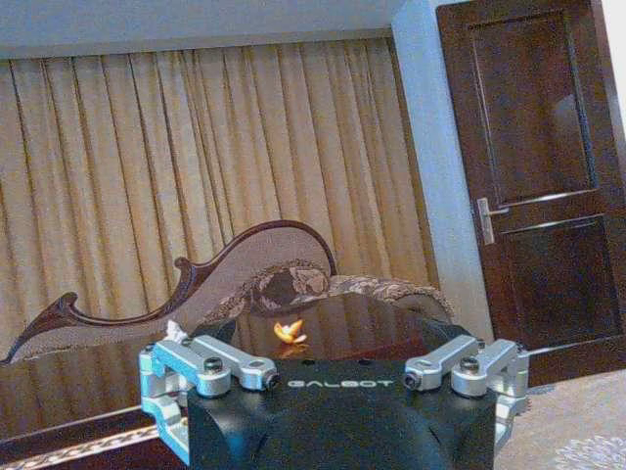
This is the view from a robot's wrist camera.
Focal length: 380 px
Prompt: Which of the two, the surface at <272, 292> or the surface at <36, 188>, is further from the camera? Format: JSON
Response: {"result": "surface at <36, 188>"}

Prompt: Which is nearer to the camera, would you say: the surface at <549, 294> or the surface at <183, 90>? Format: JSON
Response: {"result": "surface at <549, 294>"}

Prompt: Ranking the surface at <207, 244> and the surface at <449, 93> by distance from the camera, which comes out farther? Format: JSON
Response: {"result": "surface at <207, 244>"}

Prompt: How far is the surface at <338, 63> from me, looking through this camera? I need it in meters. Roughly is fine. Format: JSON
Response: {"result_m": 2.8}

